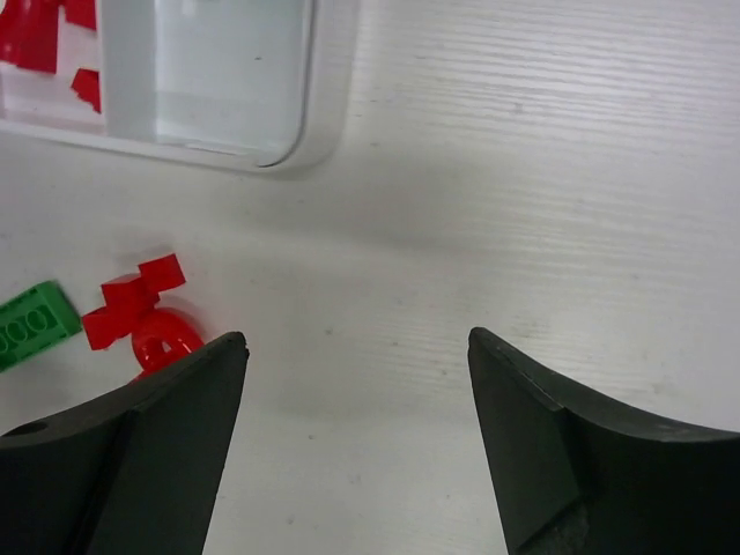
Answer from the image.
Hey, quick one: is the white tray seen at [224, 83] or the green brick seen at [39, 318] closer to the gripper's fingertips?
The white tray.
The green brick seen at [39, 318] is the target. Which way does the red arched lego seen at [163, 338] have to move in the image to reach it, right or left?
Left.
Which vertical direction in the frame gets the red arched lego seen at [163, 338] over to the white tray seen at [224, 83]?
Up.
